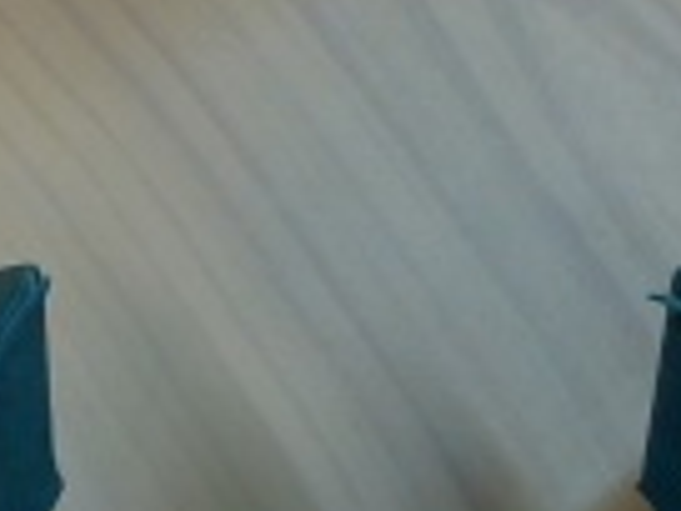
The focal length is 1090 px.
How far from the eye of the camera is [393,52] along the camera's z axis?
5.87 inches

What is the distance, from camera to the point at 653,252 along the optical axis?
0.459 ft

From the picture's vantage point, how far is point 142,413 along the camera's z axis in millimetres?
131

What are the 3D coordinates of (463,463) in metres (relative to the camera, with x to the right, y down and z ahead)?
(0.014, 0.025, 0.130)

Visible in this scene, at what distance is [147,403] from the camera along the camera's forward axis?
0.132 m

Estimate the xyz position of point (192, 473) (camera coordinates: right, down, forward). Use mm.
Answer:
(-18, 26, 129)

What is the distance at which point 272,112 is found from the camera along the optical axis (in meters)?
0.146

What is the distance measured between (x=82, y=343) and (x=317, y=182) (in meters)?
0.037

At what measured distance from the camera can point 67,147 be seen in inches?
5.65

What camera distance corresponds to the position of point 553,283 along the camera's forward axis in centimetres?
13.8

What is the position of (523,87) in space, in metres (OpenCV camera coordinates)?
(0.024, -0.022, 0.148)

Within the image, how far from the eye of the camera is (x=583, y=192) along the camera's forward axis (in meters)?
0.143

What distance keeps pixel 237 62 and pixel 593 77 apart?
0.155 ft

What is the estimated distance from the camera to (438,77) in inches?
5.82

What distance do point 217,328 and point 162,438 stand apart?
1.5 centimetres

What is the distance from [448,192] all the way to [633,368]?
32 mm

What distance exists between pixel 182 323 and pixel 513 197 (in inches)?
1.78

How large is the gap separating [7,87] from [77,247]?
2.6 cm
